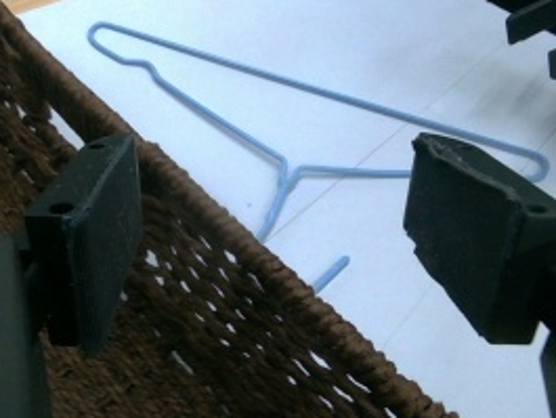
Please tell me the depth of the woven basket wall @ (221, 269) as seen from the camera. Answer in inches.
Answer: 6.5 inches
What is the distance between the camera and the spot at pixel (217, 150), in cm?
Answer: 32.5 centimeters
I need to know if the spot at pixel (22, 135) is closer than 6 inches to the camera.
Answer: No
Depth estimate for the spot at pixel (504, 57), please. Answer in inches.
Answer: 19.0 inches
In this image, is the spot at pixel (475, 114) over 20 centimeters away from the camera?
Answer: Yes
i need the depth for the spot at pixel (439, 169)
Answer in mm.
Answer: 103 millimeters
